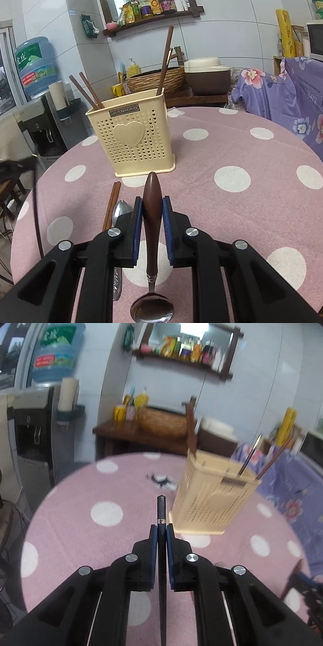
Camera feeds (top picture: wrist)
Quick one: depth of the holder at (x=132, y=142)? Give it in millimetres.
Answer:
About 291 millimetres
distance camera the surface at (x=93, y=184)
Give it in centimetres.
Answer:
About 34.2 centimetres
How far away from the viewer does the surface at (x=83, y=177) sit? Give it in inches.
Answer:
About 14.6 inches
